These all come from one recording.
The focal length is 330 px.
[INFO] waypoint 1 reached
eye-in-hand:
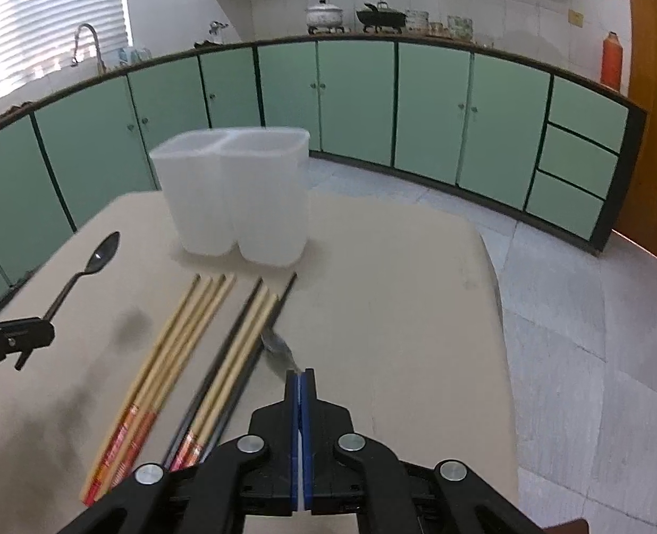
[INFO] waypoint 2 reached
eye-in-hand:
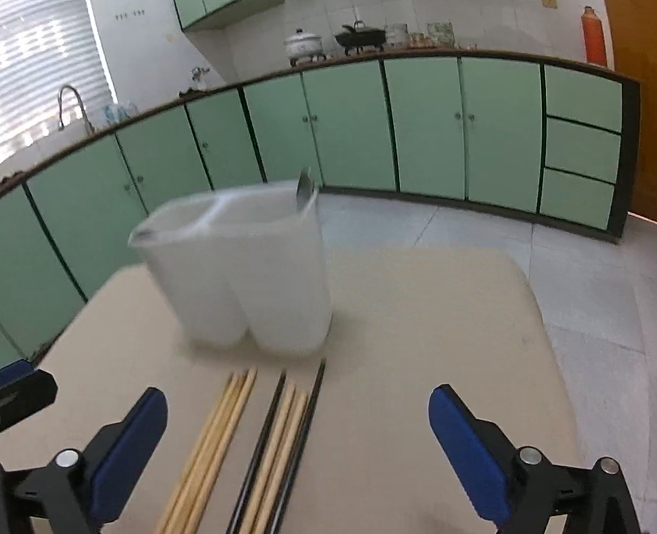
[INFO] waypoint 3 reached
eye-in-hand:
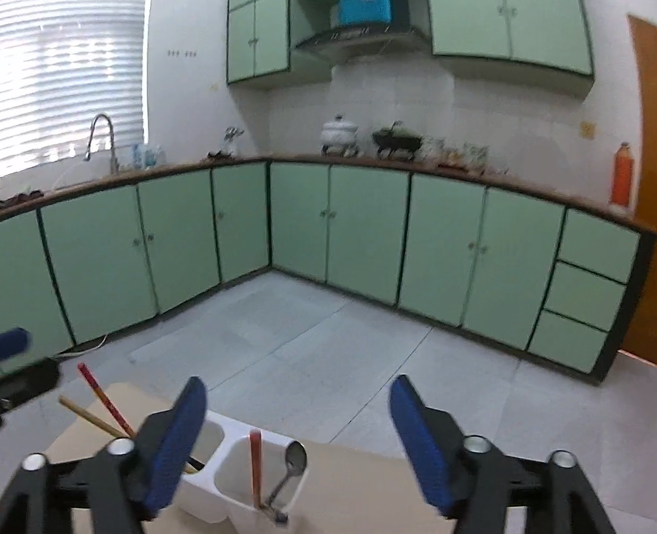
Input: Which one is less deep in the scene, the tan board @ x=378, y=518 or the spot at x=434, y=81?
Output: tan board @ x=378, y=518
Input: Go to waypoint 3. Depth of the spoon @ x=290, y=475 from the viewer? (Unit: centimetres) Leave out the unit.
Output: 22.2
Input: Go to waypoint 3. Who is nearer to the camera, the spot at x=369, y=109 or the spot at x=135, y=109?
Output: spot at x=135, y=109
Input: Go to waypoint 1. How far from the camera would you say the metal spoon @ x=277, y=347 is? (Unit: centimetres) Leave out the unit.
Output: 24.5
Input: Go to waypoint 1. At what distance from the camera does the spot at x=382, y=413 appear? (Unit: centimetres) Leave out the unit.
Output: 20.4
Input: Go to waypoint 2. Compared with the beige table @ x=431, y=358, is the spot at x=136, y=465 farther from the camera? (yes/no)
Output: no
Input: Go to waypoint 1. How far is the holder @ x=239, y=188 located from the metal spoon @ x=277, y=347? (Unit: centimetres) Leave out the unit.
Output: 13.8
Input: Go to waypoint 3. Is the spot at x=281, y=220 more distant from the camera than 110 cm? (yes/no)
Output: yes
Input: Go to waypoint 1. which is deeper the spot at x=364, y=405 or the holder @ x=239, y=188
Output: holder @ x=239, y=188
